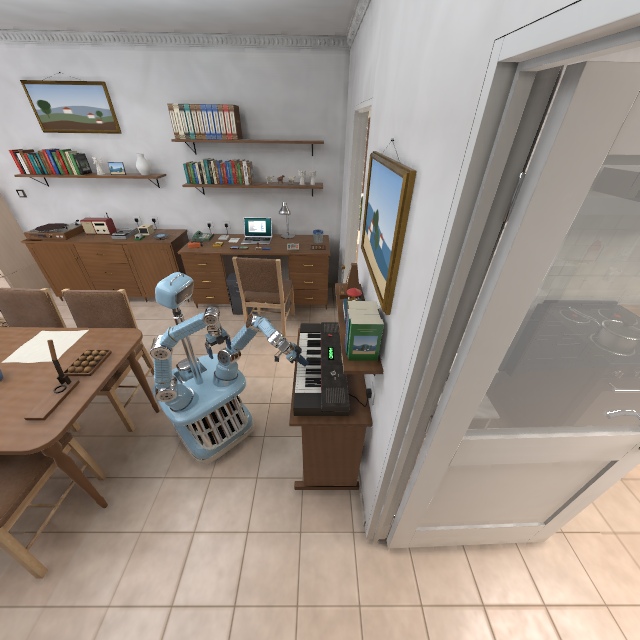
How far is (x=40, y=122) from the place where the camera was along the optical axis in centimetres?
289.7

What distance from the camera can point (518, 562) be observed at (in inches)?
59.61

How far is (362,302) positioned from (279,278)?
1467 mm

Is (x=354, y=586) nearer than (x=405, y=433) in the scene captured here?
No

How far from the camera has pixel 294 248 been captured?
3.126 metres

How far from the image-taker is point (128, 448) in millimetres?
2012

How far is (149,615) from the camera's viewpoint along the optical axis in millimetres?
1335

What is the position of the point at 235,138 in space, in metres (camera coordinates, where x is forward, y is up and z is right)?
(2.811, 1.792, -0.834)

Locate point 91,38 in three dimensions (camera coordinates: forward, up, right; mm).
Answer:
(2553, 2524, -2049)

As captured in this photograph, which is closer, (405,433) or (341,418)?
(405,433)

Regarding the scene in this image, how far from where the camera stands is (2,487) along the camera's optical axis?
133.4 cm

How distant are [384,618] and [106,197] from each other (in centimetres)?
445.8

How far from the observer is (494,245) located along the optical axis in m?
0.629

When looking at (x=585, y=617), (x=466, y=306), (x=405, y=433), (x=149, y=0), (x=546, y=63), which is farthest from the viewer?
(x=149, y=0)

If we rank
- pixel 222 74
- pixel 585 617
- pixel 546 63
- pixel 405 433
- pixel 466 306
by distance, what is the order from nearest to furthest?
pixel 546 63 < pixel 466 306 < pixel 405 433 < pixel 585 617 < pixel 222 74

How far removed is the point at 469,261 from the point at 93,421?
2.747 meters

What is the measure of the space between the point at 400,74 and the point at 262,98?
2410 millimetres

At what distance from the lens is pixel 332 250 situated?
371.1 centimetres

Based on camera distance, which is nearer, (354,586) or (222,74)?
(354,586)

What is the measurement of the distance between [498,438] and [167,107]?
12.519 feet

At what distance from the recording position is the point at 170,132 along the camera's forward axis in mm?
2973

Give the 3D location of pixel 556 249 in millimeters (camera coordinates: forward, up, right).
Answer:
(591, 146, 491)

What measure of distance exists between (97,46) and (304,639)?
458.8 centimetres
